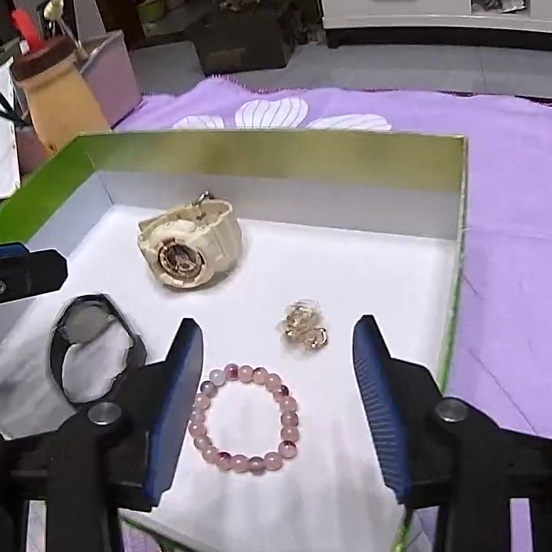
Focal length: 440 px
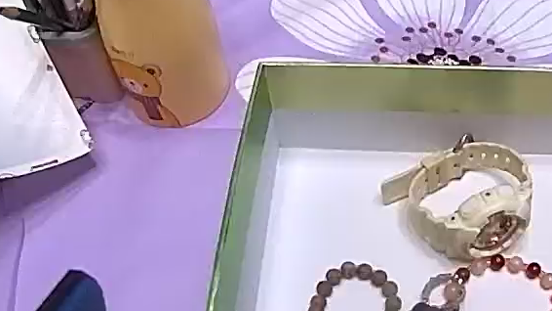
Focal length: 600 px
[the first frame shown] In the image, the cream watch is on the left.
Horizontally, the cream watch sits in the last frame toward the right.
